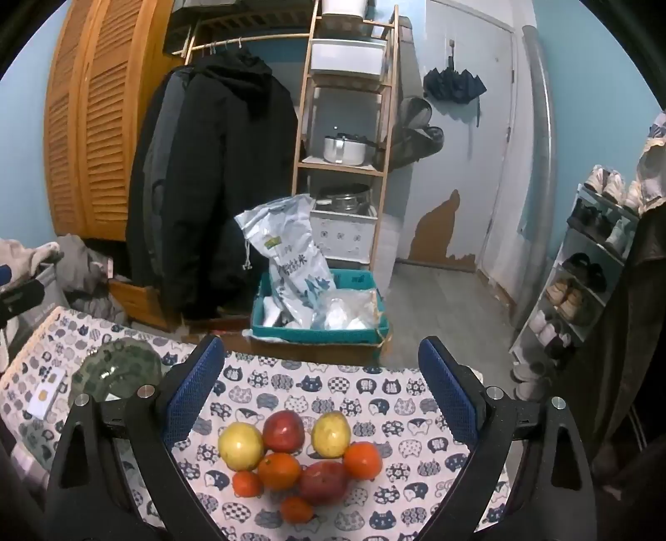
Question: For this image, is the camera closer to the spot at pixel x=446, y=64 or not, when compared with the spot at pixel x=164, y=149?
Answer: Nope.

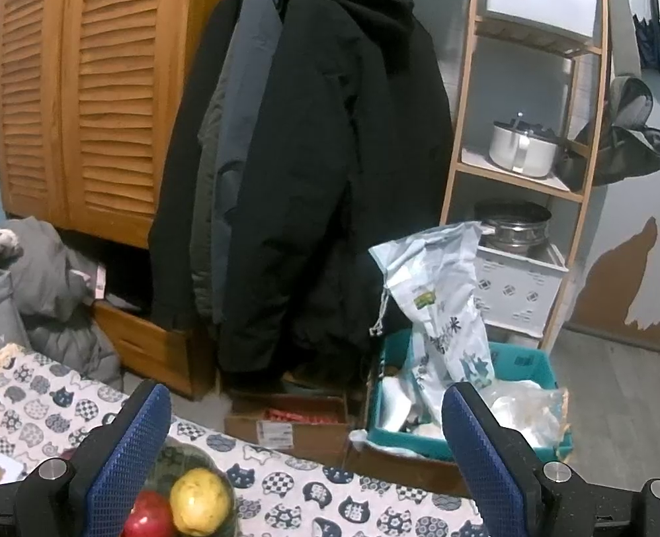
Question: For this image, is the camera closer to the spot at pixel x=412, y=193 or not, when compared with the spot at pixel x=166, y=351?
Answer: Yep.

